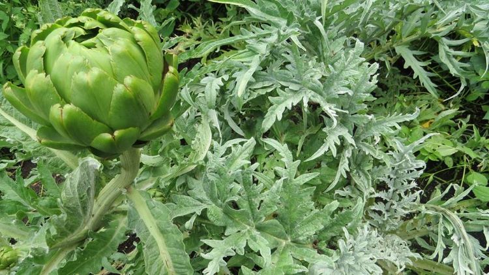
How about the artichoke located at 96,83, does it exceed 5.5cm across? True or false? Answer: True.
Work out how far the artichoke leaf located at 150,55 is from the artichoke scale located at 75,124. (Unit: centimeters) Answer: 6.7cm.
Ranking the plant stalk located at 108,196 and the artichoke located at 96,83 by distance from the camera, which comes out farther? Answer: The plant stalk.
